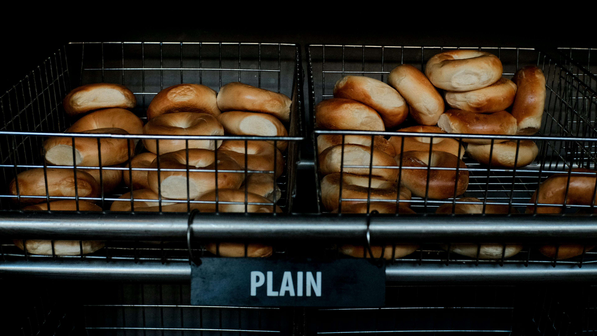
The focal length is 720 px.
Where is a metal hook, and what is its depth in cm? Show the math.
Pixel: (188, 238)
Edges: (192, 262), (193, 209)
Size in the image = √((193 - 192)² + (262 - 209)²) = 53 px
Actual size ≈ 5.8 cm
Depth = focal length × actual size / size in the image = 720 × 5.8 / 53 = 78.8 cm
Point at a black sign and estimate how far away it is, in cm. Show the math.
Pixel: (287, 283)
Edges: (192, 281), (384, 284)
Size in the image = √((384 - 192)² + (284 - 281)²) = 192 px
Actual size ≈ 21.0 cm
Depth = focal length × actual size / size in the image = 720 × 21.0 / 192 = 78.8 cm
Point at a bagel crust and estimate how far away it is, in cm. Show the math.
Pixel: (195, 178)
Edges: (147, 177), (242, 173)
Size in the image = √((242 - 147)² + (177 - 173)²) = 95 px
Actual size ≈ 11.2 cm
Depth = focal length × actual size / size in the image = 720 × 11.2 / 95 = 84.9 cm
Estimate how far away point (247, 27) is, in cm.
122.0
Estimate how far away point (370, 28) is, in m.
1.22
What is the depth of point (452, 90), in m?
1.15
